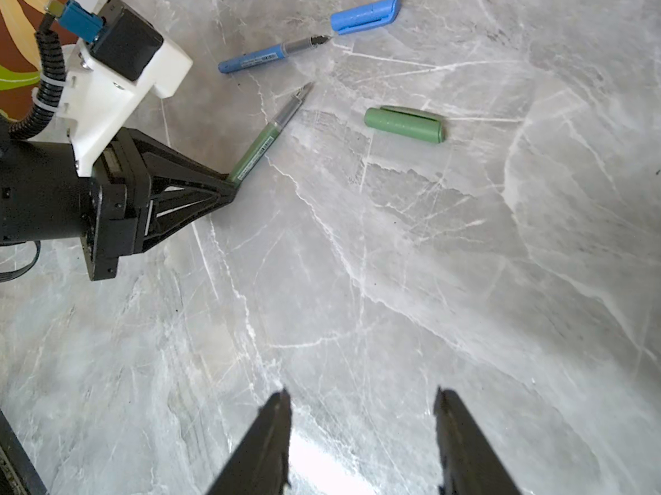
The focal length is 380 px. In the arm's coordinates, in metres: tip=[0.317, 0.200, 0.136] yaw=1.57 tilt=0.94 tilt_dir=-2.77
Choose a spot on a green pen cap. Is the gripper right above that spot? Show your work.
Green pen cap: at (404, 124)
Where the gripper would land: (465, 387)
Error right in the picture: about -0.023 m
Error up in the picture: about 0.148 m
Picture right, in the arm's axes = (cos(yaw), sin(yaw)) = (cos(1.57), sin(1.57)) = (0.001, 1.000)
Picture up, in the arm's axes = (-sin(yaw), cos(yaw)) = (-1.000, 0.001)
Move = error right * picture right + error up * picture up = -0.023 * (0.001, 1.000) + 0.148 * (-1.000, 0.001) = (-0.148, -0.023) m
Target = tip + move = (0.317, 0.200) + (-0.148, -0.023) = (0.169, 0.177) m
Distance to move = sqrt((-0.148)^2 + (-0.023)^2) = 0.150 m
Lined up (within 0.02 m)? 0.150 >= 0.02, so no
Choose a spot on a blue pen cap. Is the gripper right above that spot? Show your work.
Blue pen cap: at (366, 16)
Where the gripper would land: (465, 387)
Error right in the picture: about -0.049 m
Error up in the picture: about 0.245 m
Picture right, in the arm's axes = (cos(yaw), sin(yaw)) = (cos(1.57), sin(1.57)) = (0.001, 1.000)
Picture up, in the arm's axes = (-sin(yaw), cos(yaw)) = (-1.000, 0.001)
Move = error right * picture right + error up * picture up = -0.049 * (0.001, 1.000) + 0.245 * (-1.000, 0.001) = (-0.245, -0.049) m
Target = tip + move = (0.317, 0.200) + (-0.245, -0.049) = (0.072, 0.151) m
Distance to move = sqrt((-0.245)^2 + (-0.049)^2) = 0.250 m
Lined up (within 0.02 m)? 0.250 >= 0.02, so no
